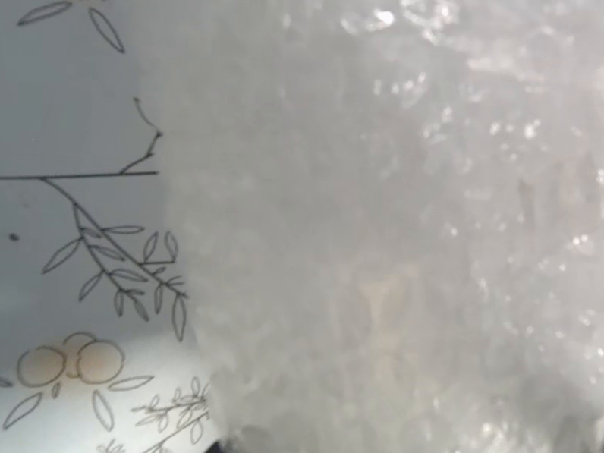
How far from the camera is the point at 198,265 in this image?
0.130 m

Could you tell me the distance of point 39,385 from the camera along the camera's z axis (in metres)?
0.125

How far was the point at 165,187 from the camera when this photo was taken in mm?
125

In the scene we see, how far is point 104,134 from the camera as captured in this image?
0.119 meters

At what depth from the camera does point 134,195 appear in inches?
4.86

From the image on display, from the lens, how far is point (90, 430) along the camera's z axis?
13.1 cm

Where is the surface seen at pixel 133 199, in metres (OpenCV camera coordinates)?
(-0.035, -0.006, 0.123)

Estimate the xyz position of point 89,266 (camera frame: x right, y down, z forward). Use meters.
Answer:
(-0.044, 0.007, 0.124)

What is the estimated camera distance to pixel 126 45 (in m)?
0.116

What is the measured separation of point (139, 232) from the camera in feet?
0.411

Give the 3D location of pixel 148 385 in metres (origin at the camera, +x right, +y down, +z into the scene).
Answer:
(-0.033, 0.033, 0.133)

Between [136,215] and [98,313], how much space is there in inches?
0.84

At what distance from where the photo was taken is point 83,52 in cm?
11.4
